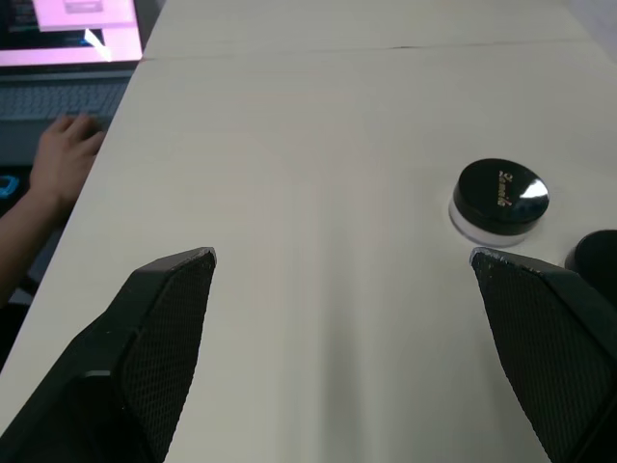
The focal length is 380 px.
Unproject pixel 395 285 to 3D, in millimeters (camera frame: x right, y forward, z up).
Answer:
(51, 221, -32)

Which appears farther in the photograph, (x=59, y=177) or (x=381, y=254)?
(x=59, y=177)

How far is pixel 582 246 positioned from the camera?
203mm

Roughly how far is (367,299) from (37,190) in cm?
40.7

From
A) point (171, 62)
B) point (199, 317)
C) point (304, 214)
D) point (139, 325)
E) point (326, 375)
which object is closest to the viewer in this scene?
point (139, 325)

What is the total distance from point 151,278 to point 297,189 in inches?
8.09

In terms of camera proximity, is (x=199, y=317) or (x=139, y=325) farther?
(x=199, y=317)

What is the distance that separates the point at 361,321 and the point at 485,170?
0.406 ft

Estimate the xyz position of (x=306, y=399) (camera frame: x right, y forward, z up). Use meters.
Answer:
(-0.001, 0.188, -0.084)

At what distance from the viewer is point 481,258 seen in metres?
0.097

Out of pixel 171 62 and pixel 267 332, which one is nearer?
pixel 267 332

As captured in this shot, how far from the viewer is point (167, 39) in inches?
17.32

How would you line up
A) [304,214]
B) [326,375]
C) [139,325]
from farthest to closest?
[304,214] > [326,375] > [139,325]

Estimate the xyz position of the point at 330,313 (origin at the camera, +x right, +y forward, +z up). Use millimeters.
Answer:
(13, 215, -47)

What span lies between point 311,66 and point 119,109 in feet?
0.627

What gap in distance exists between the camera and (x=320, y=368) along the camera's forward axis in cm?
19.7

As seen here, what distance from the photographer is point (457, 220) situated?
0.239 m

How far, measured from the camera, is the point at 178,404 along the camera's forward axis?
2.96 inches

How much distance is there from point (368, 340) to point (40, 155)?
46.4 centimetres

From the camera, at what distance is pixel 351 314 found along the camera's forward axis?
21.3 centimetres

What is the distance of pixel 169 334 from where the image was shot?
0.070 metres

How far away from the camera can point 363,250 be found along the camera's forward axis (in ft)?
0.781

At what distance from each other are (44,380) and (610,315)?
0.090m
